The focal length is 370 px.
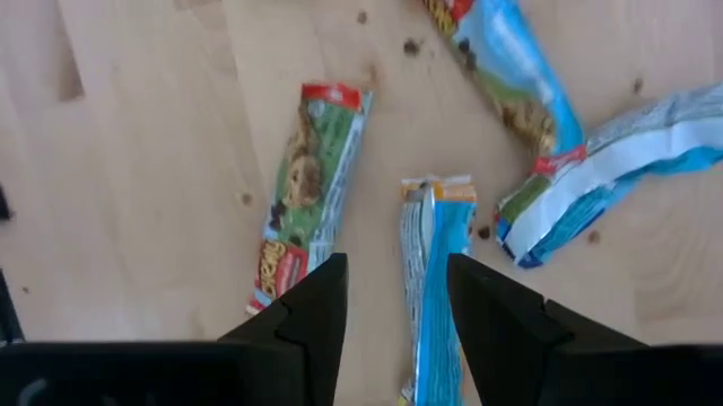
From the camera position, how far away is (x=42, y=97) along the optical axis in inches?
8.46

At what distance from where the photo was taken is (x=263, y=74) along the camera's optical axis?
19.9cm

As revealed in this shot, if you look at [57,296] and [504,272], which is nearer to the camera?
[504,272]

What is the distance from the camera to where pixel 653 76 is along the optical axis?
0.581ft

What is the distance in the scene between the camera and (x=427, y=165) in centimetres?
19.6

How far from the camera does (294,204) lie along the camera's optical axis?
7.44 inches

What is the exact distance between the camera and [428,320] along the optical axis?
18.2 cm

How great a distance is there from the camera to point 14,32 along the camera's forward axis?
211 millimetres

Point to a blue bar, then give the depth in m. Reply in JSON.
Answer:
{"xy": [435, 271], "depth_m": 0.178}

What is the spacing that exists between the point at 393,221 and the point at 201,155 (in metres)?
0.116

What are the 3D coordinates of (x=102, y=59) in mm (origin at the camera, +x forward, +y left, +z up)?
(207, 149, 84)

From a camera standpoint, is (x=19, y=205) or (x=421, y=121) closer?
(x=421, y=121)

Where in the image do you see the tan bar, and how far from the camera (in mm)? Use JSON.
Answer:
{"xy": [301, 197], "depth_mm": 188}

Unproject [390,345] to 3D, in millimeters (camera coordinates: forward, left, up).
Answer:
(212, -16, -82)

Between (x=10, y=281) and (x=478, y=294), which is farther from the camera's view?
(x=10, y=281)

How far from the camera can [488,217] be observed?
0.196 metres

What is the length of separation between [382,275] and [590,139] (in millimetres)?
126

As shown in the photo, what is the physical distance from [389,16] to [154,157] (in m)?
0.154

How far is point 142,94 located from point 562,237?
240 millimetres
